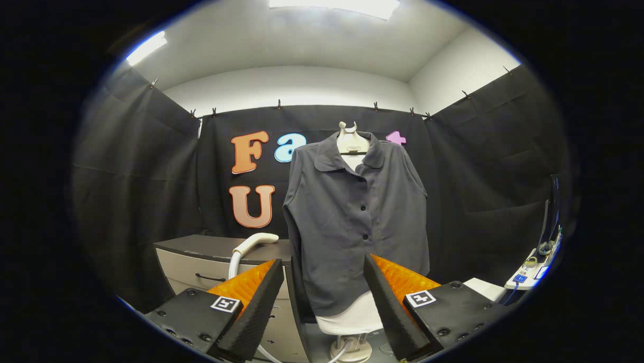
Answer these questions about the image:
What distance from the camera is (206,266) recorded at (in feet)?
1.356

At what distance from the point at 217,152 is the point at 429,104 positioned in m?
2.431

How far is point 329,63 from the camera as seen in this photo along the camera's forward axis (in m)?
1.746

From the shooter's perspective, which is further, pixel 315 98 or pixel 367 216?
pixel 315 98

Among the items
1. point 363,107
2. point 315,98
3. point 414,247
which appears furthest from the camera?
point 315,98

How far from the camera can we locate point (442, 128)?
1292 mm

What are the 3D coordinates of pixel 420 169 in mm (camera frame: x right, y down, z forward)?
(839, -128, 1302)

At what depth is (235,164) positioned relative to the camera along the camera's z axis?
3.812ft

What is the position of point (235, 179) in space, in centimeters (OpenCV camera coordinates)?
(-62.6, -1.9, 114.4)

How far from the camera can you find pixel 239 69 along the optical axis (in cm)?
160.5

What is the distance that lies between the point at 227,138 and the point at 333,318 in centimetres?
147.5

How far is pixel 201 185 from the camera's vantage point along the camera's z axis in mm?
1101

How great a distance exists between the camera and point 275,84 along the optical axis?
1583 mm

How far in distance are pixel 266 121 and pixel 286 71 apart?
104.7cm

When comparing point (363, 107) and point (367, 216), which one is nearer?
point (367, 216)

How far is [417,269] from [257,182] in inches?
43.76

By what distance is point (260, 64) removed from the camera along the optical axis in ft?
5.340

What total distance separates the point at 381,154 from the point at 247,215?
0.971 m

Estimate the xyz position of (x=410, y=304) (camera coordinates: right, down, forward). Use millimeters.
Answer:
(46, 71, 57)

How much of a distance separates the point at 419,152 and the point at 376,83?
126.7cm

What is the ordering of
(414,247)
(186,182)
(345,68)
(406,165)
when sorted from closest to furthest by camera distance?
(414,247) < (406,165) < (186,182) < (345,68)

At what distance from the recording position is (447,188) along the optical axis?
1231 millimetres

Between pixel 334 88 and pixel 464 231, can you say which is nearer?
pixel 464 231
